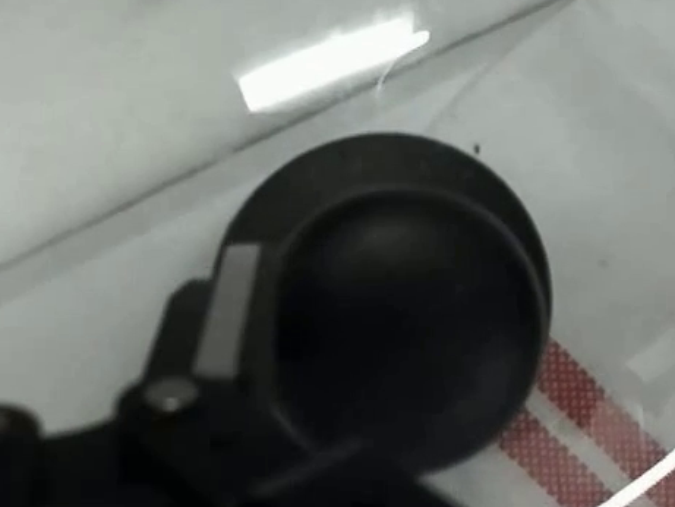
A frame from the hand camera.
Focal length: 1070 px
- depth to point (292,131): 22.2 centimetres
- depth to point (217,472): 10.6 centimetres
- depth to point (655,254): 22.9 centimetres
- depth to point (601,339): 23.2 centimetres
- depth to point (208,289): 14.7 centimetres
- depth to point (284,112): 22.1 centimetres
